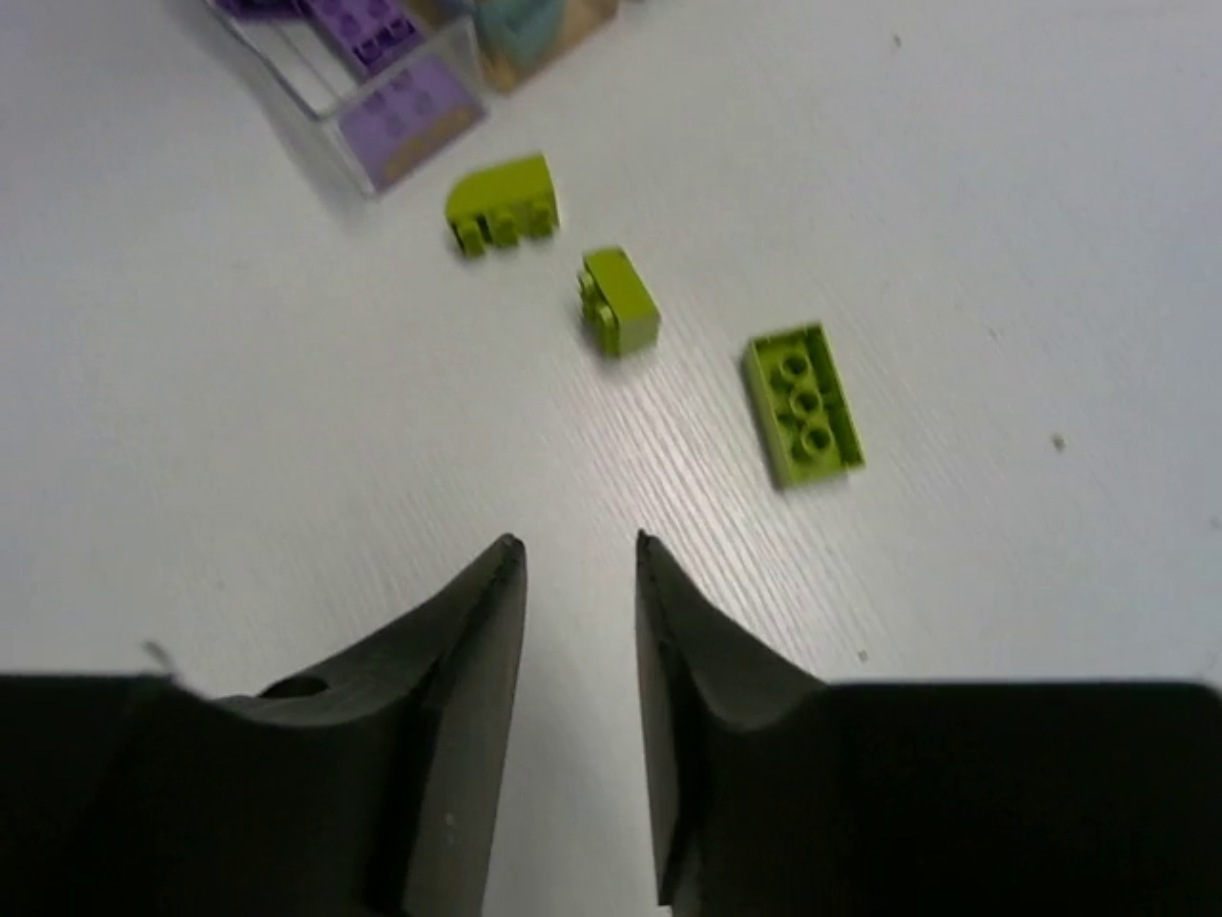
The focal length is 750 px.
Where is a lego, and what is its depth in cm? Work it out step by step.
Pixel: (799, 402)
Edges: (779, 333), (822, 478)
Apparent span = sqrt((822 - 779)^2 + (478 - 333)^2) = 151 px
Physical span: about 6.3 cm
Depth = focal length * physical span / apparent span = 750 * 6.3 / 151 = 31.3 cm
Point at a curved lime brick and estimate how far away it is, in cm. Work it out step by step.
Pixel: (503, 201)
Edges: (449, 221), (552, 192)
Apparent span = sqrt((552 - 449)^2 + (221 - 192)^2) = 107 px
Physical span: about 4.5 cm
Depth = focal length * physical span / apparent span = 750 * 4.5 / 107 = 31.5 cm
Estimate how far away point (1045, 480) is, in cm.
32.3
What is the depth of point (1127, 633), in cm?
31.2
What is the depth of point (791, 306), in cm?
33.7
